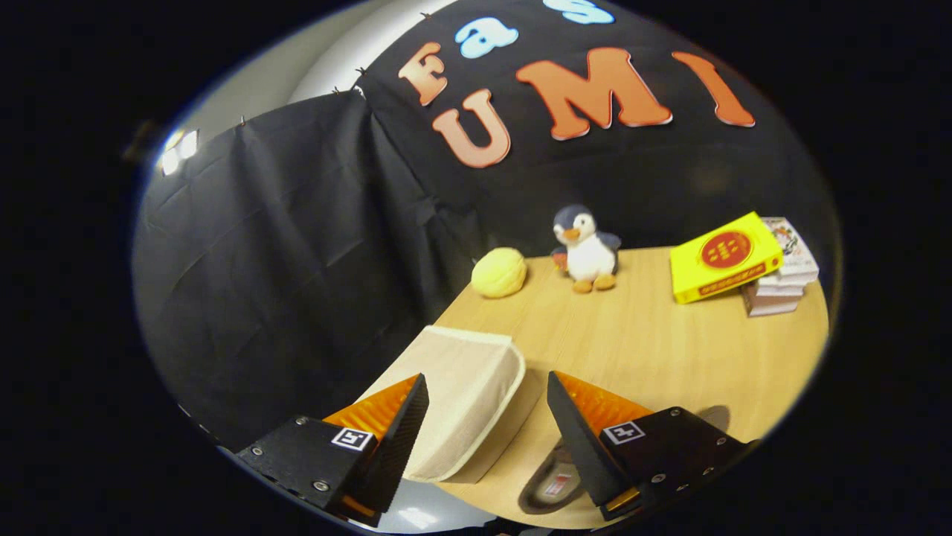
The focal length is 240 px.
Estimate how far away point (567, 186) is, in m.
0.685
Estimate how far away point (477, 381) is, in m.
0.263
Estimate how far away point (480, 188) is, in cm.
91.0
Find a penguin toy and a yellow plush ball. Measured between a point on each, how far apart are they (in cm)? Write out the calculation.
Penguin toy: pixel (587, 249), depth ≈ 52.6 cm
Yellow plush ball: pixel (497, 272), depth ≈ 66.2 cm
Gap in the image plane ≈ 21.0 cm
Depth gap = 66.2 - 52.6 = 13.6 cm
Straight-line distance = √(gap in the image plane² + depth gap²) = √(21.0² + 13.6²) = 25.0 cm
